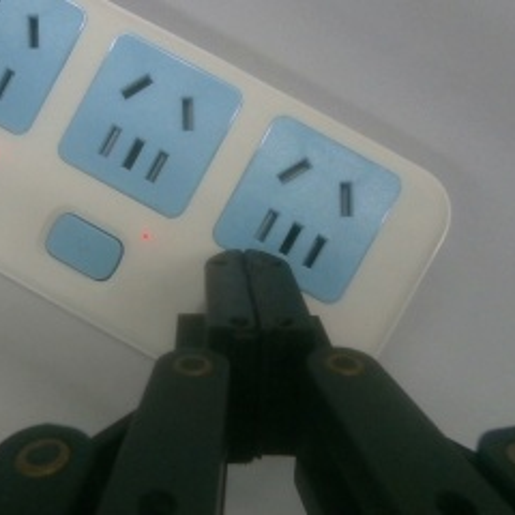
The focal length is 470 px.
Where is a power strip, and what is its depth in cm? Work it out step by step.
Position in the image: (74, 144)
Edge pixels: (29, 286), (168, 32)
Size in pixels = √((168 − 29)² + (286 − 32)²) = 290 px
Real size ≈ 6.9 cm
Depth = focal length × real size ÷ size in pixels = 470 × 6.9 ÷ 290 = 11.2 cm
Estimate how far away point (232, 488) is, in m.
0.139
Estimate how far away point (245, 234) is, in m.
0.109
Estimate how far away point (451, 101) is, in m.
0.135
